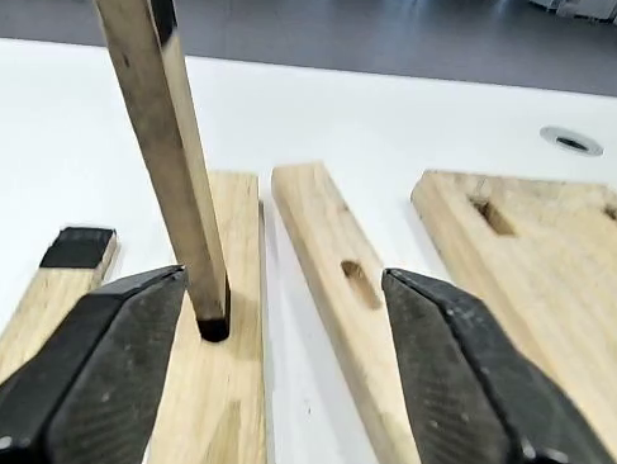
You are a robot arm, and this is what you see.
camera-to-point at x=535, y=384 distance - 6 centimetres
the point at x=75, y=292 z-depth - 15 centimetres
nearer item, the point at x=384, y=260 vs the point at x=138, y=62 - the point at x=138, y=62
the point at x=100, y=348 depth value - 6 centimetres
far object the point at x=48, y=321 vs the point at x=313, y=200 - the point at x=313, y=200
